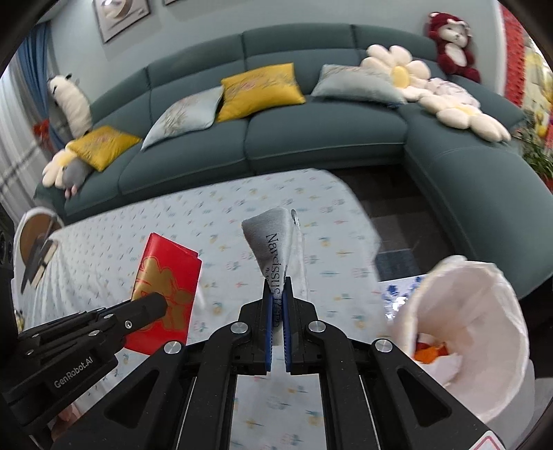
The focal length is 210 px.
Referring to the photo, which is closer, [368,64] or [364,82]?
[364,82]

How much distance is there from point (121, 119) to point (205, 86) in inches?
28.79

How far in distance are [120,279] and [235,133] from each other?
28.30 inches

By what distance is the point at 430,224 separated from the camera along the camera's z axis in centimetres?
81.7

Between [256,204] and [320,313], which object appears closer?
[320,313]

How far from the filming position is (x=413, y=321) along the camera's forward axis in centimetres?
19.7

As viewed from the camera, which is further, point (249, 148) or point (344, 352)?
point (249, 148)

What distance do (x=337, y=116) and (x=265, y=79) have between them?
0.441 metres

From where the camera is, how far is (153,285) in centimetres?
13.4

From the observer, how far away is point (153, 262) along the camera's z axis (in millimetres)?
136

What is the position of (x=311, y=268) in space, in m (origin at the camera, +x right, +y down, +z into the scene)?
(0.050, 0.051, 0.306)

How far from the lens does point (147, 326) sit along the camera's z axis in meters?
0.122

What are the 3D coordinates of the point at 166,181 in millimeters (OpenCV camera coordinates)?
(-503, -231, 855)

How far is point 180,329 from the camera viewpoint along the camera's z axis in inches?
5.80

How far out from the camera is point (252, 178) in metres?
0.481

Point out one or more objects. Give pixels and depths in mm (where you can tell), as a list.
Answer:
- white trash bag [484, 297]
- grey pouch [272, 238]: 114 mm

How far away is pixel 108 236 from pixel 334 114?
91.2 centimetres

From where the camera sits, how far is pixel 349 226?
343 millimetres
